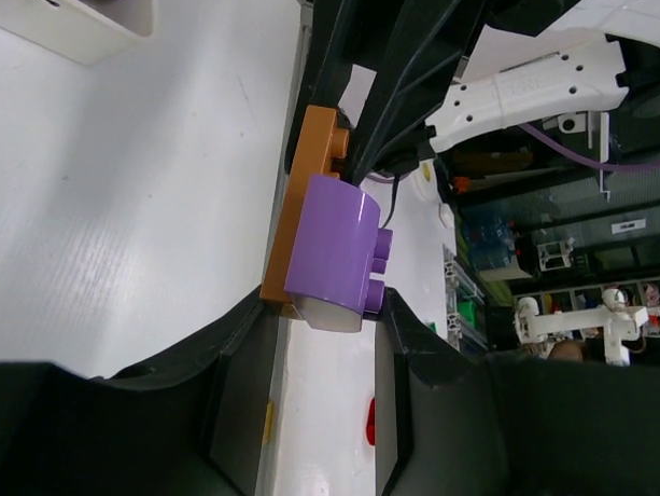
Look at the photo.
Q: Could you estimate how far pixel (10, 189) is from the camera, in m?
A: 0.247 m
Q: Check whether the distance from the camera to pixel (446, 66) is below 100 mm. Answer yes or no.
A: No
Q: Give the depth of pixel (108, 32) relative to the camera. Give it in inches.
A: 10.5 in
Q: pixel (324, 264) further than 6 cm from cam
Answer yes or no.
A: Yes
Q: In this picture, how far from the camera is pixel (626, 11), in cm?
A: 28.8 cm
